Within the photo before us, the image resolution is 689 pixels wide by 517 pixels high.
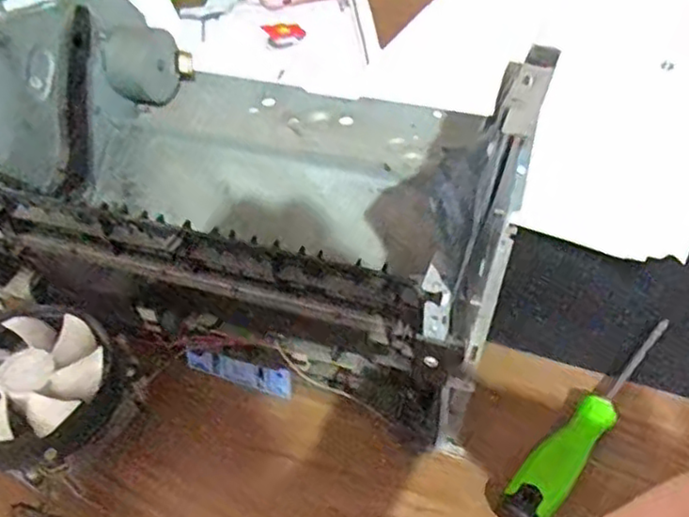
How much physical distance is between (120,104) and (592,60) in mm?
427

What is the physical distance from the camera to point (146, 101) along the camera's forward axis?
0.501 meters

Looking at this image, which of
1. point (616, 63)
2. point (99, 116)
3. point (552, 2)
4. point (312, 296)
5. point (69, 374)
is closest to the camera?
point (312, 296)

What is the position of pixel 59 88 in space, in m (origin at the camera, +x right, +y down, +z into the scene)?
(-0.179, -0.105, 0.437)

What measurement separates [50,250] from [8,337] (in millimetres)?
59

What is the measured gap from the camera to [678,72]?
638 mm

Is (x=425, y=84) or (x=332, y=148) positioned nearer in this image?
(x=332, y=148)

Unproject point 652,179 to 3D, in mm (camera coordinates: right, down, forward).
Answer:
(246, -63, 543)

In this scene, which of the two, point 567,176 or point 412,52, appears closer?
point 567,176

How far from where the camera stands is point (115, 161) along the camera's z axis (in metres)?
0.486

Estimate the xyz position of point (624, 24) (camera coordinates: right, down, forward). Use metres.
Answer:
(0.286, -0.237, 0.707)

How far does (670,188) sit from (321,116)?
0.282m

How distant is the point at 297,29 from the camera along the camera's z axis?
74.8 centimetres

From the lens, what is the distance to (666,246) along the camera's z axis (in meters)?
0.503

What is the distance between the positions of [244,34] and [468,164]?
51.6cm

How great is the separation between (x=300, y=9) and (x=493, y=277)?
436mm

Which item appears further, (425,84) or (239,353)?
(425,84)

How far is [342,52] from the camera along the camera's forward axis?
2.328ft

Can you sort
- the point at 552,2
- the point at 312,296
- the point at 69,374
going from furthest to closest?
the point at 552,2 → the point at 69,374 → the point at 312,296

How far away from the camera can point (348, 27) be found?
74.2 cm

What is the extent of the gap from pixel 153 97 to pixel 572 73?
1.202ft

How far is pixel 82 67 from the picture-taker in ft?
1.472

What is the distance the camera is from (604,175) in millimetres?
543
